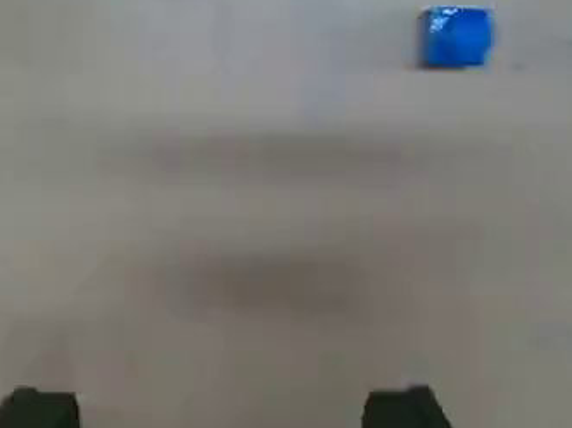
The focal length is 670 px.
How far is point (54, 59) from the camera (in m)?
0.405
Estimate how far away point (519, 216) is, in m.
0.425
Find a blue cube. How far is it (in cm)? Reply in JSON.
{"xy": [457, 33], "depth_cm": 36.0}
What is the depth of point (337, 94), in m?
0.409
